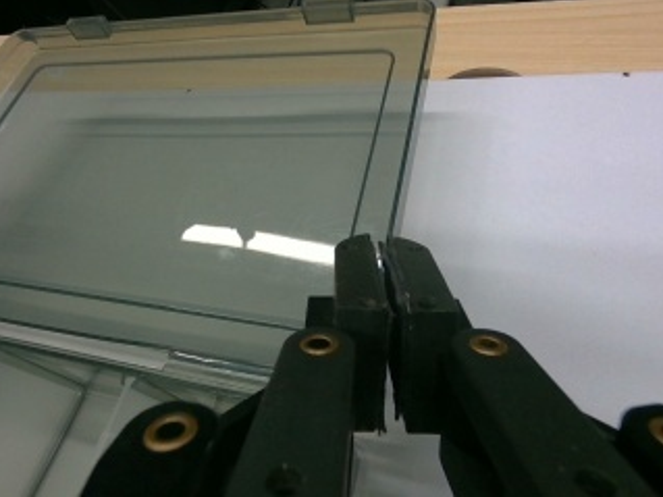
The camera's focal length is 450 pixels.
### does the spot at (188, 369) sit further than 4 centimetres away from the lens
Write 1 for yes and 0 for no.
1

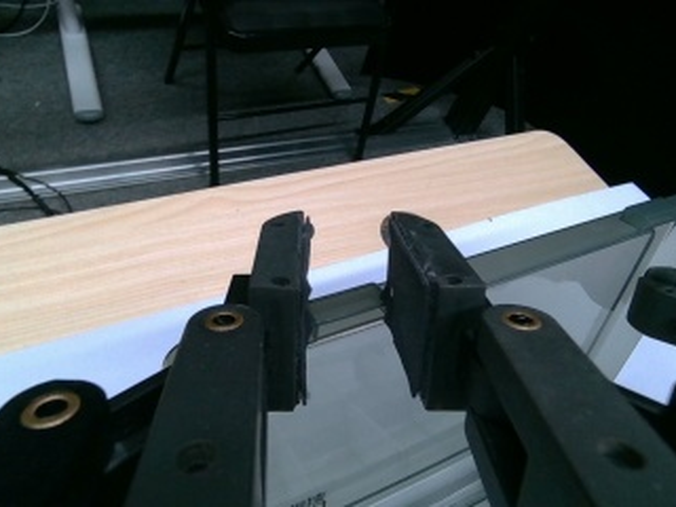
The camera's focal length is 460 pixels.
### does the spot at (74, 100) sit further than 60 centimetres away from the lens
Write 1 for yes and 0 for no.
1

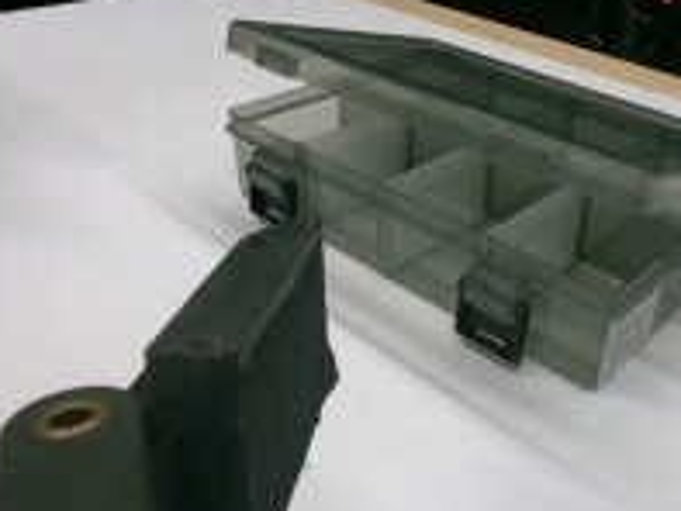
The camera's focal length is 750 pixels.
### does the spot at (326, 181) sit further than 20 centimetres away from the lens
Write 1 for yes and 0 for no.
1

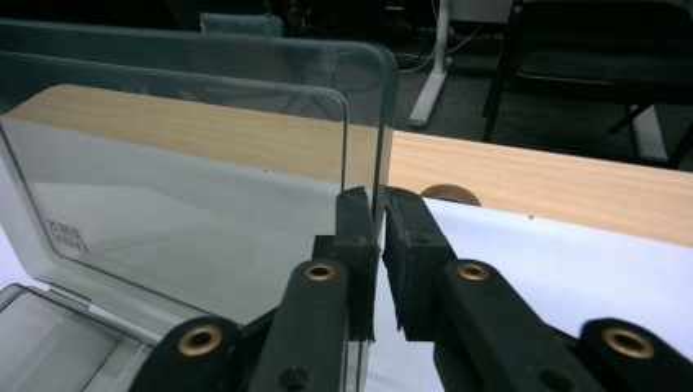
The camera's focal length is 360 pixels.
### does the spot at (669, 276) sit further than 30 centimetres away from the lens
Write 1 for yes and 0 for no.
0

